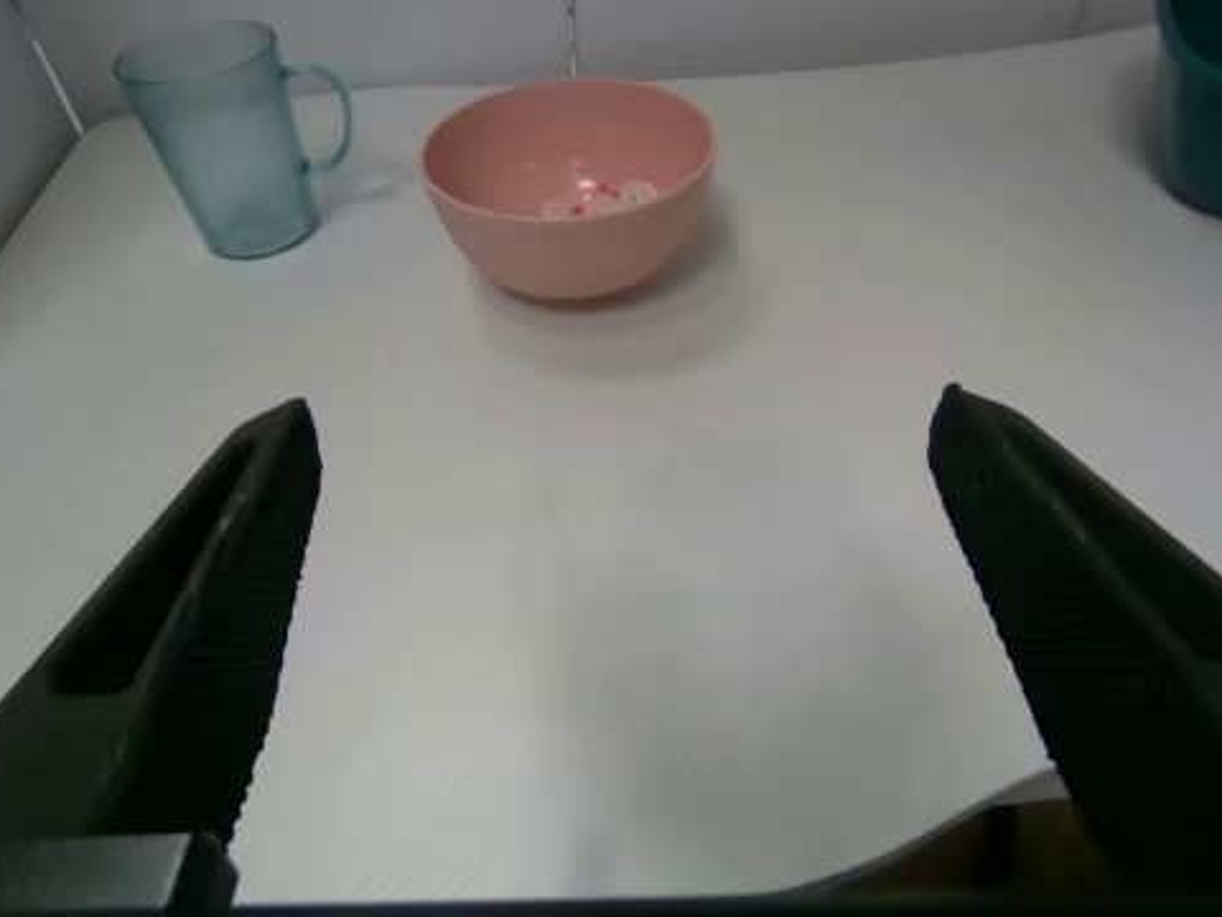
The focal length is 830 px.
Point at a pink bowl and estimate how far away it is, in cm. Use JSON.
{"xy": [556, 143], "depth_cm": 46.8}
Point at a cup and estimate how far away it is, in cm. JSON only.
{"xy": [245, 149], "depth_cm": 43.6}
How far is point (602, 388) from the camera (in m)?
0.386
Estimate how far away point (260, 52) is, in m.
0.419
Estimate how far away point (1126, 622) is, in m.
0.080
